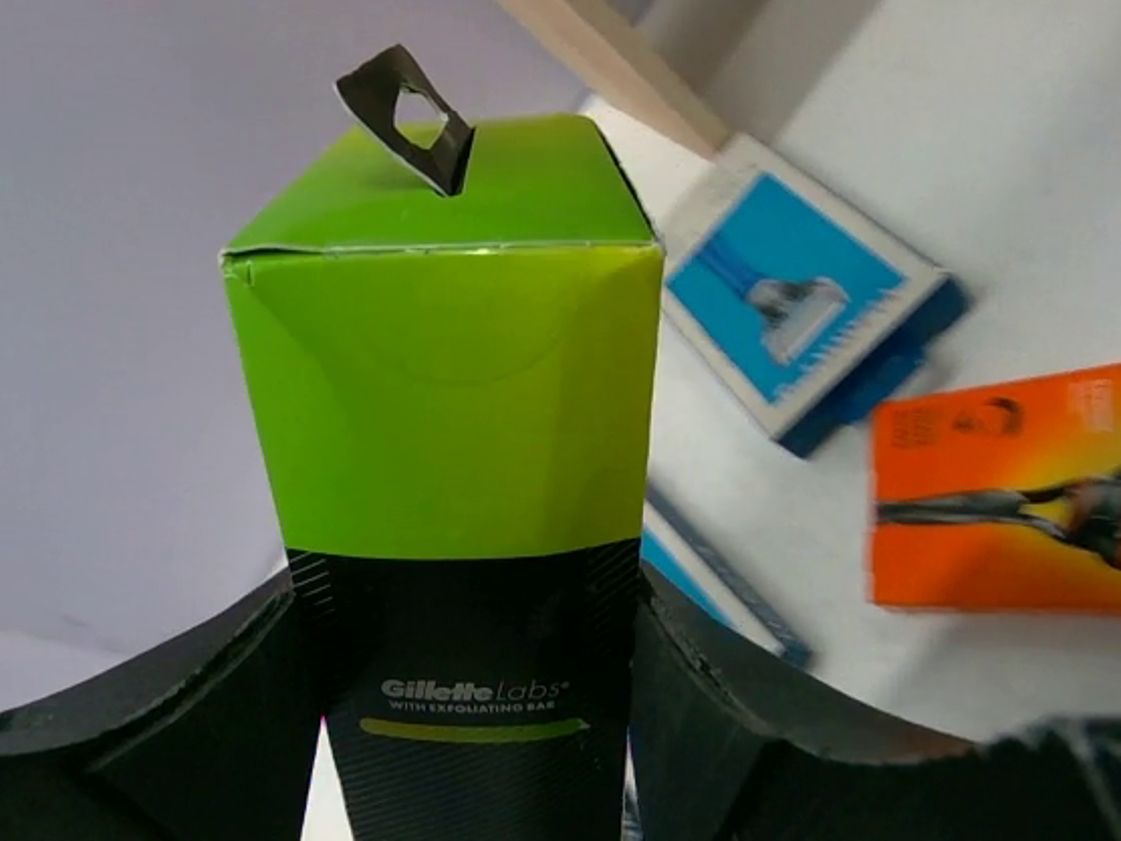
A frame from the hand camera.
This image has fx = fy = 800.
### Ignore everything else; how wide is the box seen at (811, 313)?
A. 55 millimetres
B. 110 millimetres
B.

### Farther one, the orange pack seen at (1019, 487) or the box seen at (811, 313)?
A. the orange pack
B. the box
B.

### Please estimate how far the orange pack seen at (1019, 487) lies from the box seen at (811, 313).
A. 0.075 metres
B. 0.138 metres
B.

